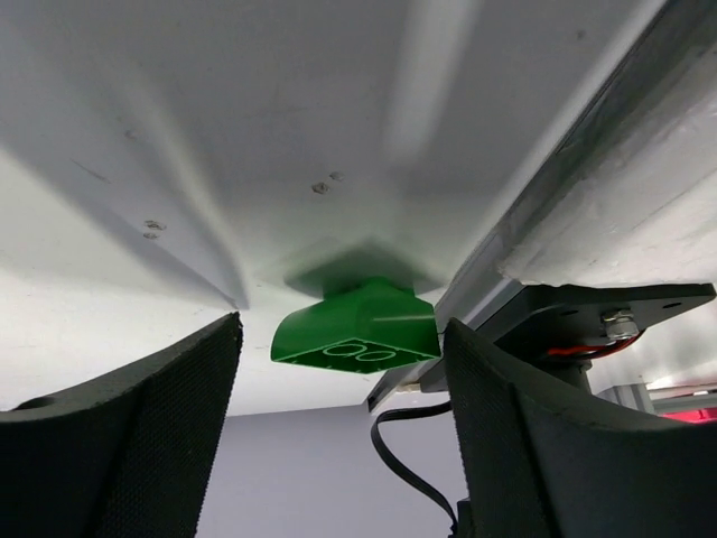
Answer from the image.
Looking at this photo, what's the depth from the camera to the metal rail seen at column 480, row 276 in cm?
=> 14.7 centimeters
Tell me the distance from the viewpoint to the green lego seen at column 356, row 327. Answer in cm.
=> 11.7 centimeters
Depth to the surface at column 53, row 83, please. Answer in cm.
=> 5.8 centimeters
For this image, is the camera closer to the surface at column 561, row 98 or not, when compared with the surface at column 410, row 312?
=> yes
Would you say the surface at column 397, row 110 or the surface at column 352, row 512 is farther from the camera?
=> the surface at column 352, row 512
